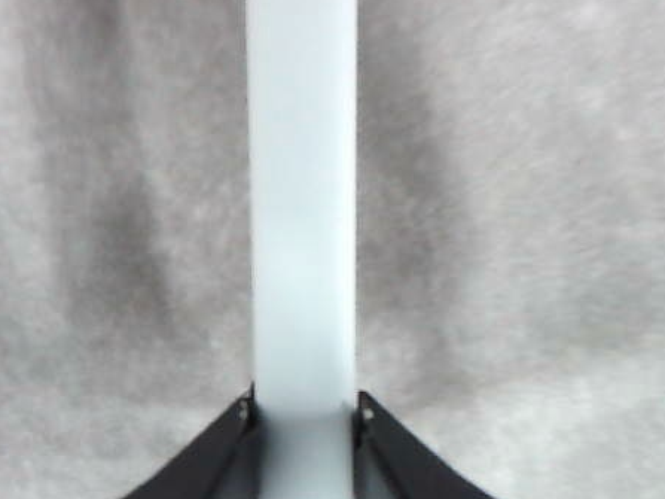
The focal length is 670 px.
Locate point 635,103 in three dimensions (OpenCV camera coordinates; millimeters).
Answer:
(78, -37, 180)

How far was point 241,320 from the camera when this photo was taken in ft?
0.553

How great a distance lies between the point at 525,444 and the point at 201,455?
10.1 cm

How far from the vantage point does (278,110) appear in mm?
111

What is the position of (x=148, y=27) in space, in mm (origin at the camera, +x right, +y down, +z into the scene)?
(-47, -56, 172)

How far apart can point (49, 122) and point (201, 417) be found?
0.083 m

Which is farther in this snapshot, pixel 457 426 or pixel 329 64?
pixel 457 426

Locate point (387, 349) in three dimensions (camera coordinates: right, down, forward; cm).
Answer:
(1.4, 2.5, 17.1)

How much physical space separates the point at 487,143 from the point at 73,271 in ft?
0.359

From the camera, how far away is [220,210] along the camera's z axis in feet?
0.558

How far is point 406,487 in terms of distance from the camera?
0.091 metres

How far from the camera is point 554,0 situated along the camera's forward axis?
7.07 inches

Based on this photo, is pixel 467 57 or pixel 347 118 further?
pixel 467 57

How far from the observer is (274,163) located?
0.366 feet

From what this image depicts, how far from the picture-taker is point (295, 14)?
109 millimetres

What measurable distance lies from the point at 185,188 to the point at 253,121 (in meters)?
0.062

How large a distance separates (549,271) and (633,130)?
0.139 feet

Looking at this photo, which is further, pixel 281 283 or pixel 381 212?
pixel 381 212

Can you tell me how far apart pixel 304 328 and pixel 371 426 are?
2.0 centimetres

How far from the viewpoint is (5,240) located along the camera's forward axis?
0.543 feet

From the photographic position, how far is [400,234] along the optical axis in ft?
0.567
